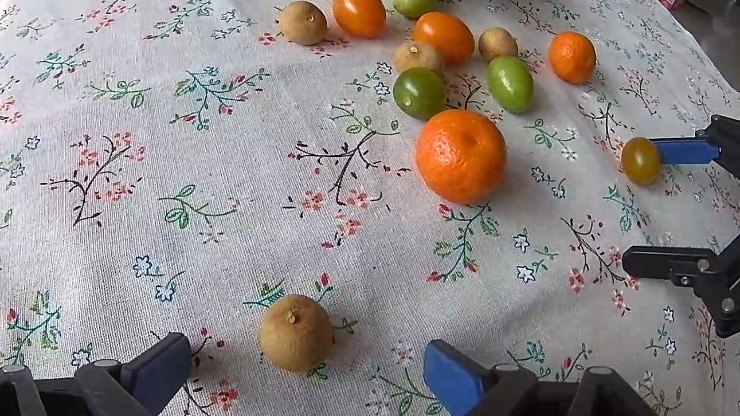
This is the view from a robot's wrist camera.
is the large mandarin left or right of the brown longan in this picture?

right

Is the brown longan broader than 0.5 inches? Write 1 for yes and 0 for no.

1

Relative to the photo, should the large mandarin be pushed down or up so it arrives at the brown longan?

down

